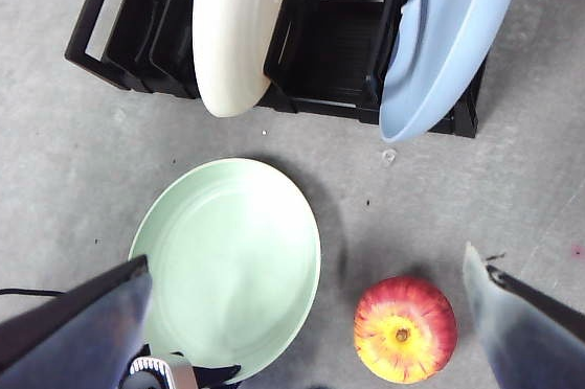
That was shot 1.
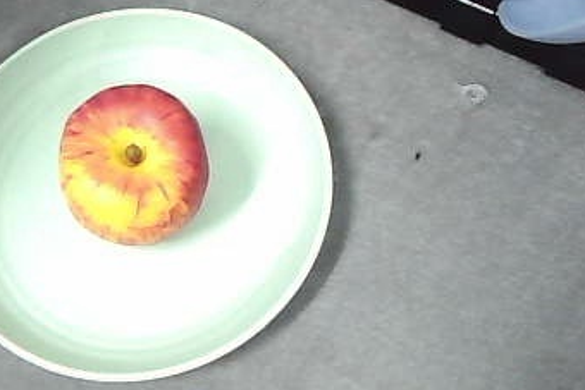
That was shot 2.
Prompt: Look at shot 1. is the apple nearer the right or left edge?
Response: right

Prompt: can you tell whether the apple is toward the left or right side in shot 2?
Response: left

